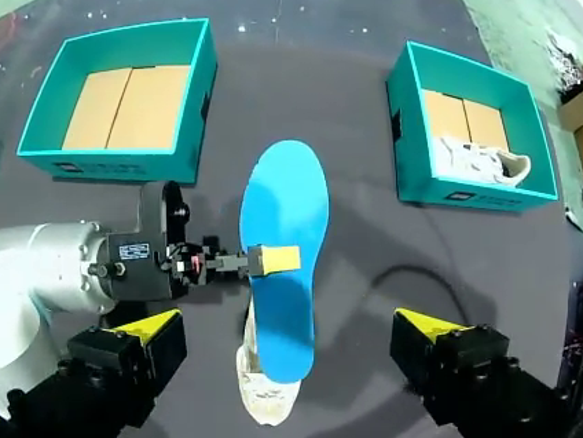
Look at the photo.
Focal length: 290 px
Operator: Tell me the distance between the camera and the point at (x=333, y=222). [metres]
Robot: 0.537 m
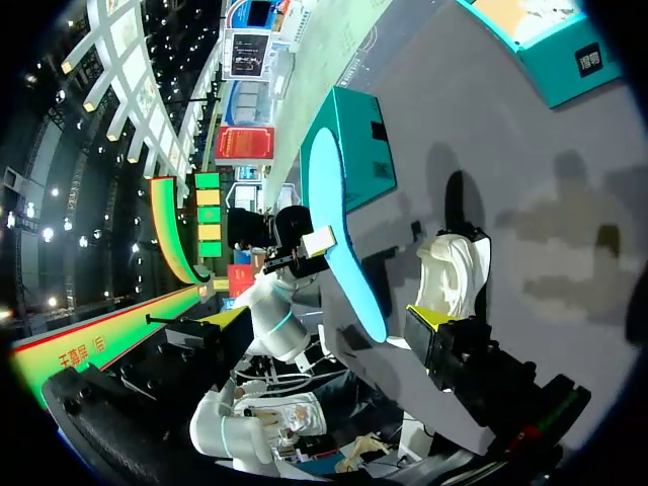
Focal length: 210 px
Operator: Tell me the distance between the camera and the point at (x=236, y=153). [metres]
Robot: 6.697 m
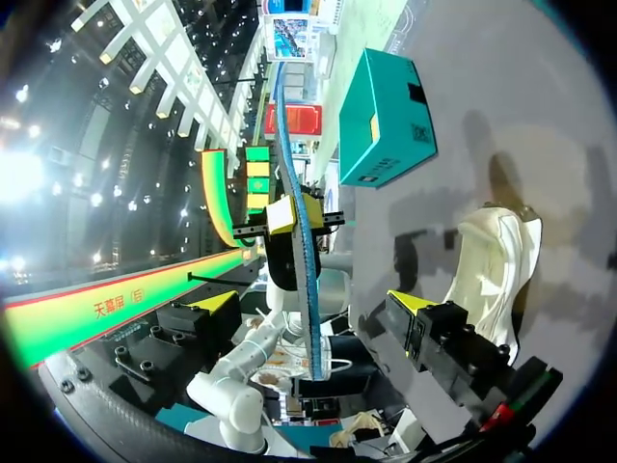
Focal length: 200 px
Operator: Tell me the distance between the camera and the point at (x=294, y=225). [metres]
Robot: 0.156 m
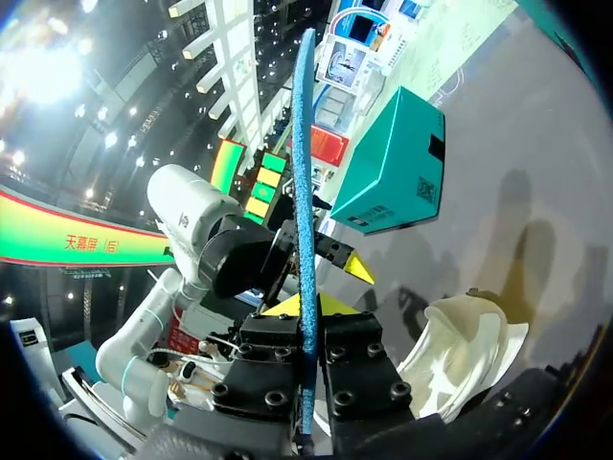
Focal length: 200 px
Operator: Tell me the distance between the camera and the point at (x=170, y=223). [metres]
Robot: 0.243 m
